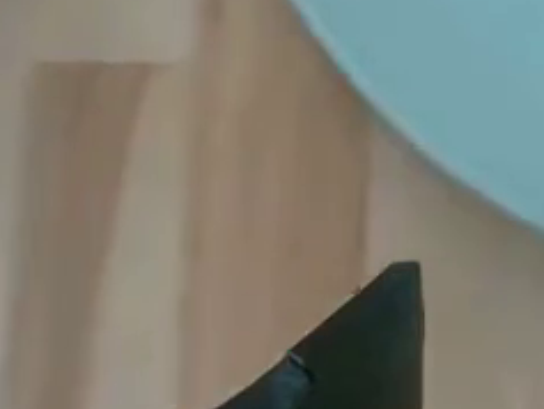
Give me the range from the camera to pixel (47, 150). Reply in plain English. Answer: From where the picture was taken, pixel (47, 150) is about 19.7 cm away.
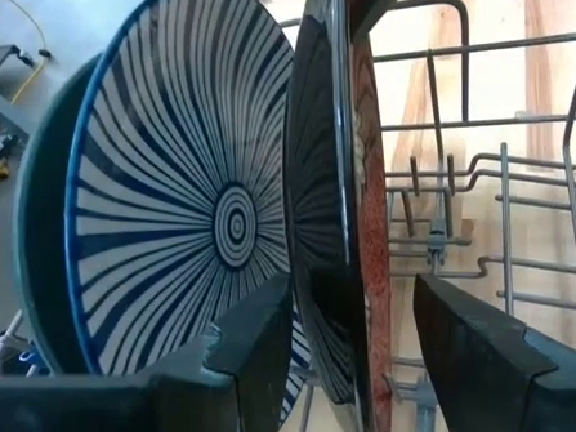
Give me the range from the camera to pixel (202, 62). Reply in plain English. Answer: From where the picture was taken, pixel (202, 62) is about 16.9 cm away.
